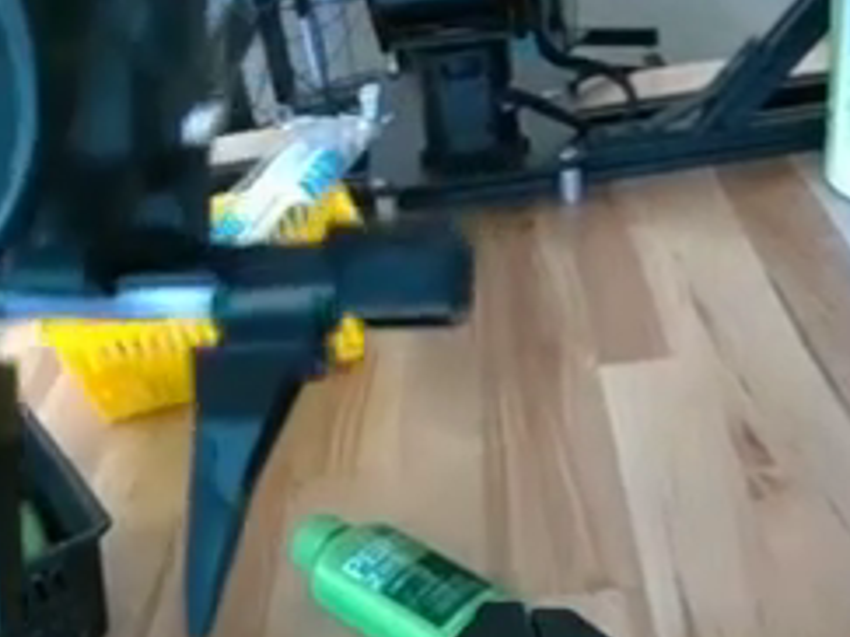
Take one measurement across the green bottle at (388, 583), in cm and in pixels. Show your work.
Physical size ≈ 3.5 cm
Edge pixels: (357, 630), (415, 543)
Apparent size = √((415 − 357)² + (630 − 543)²) = 105 px
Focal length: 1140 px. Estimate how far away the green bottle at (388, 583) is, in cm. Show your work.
Distance = focal length × physical size / apparent size = 1140 × 3.5 / 105 = 38.0 cm
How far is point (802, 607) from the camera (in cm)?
36.8
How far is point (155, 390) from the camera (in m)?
0.522
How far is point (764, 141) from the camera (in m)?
0.650
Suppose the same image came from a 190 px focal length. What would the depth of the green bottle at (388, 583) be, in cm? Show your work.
Distance = focal length × physical size / apparent size = 190 × 3.5 / 105 = 6.3 cm
